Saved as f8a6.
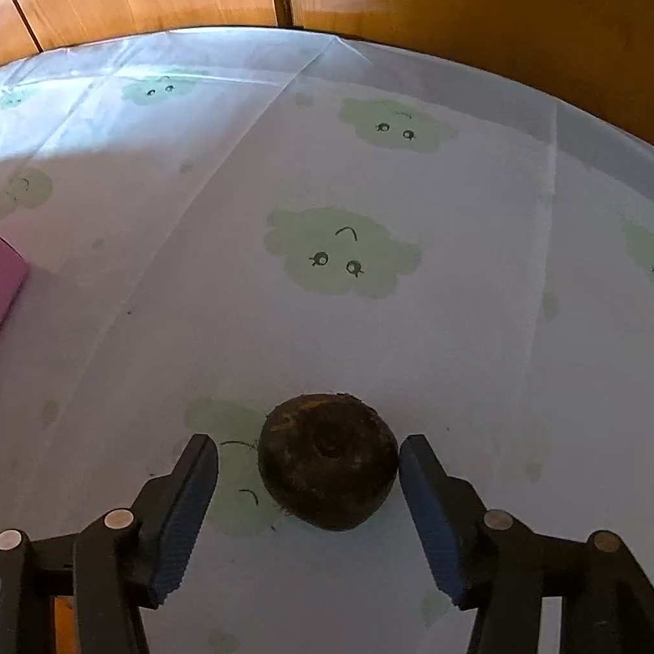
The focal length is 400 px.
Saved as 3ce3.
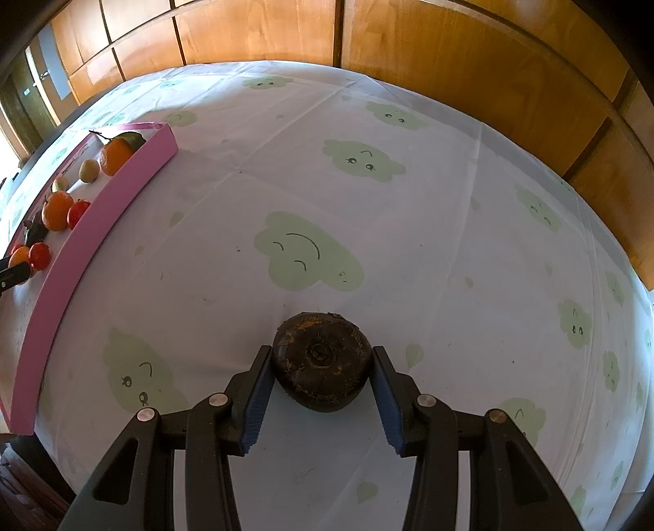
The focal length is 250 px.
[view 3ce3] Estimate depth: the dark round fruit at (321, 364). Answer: Approximately 10.2 cm.
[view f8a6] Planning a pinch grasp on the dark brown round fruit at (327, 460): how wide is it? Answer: That'd be about 4.6 cm.
